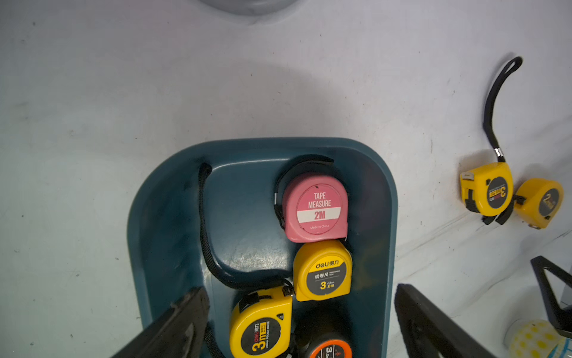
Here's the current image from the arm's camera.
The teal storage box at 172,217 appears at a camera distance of 0.136 m.
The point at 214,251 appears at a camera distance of 0.175 m.
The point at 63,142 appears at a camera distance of 0.134 m.
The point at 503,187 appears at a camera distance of 0.235 m.
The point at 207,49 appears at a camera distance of 0.146 m.
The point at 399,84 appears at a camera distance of 0.197 m.
